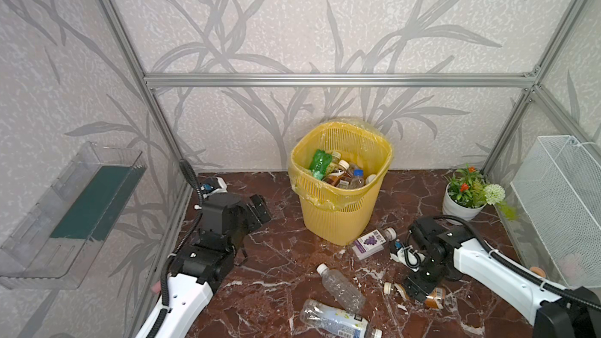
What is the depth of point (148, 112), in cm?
102.0
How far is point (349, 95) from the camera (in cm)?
102.9
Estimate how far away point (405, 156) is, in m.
1.227
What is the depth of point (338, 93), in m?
1.022
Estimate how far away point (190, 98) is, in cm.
102.5
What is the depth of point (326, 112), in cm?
107.4
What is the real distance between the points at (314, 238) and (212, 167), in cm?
53.8
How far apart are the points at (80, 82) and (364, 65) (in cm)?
74.0
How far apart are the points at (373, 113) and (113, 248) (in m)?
0.888
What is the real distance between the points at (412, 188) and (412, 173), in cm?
7.7
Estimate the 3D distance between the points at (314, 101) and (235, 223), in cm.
60.7
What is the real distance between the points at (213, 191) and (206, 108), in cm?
52.3
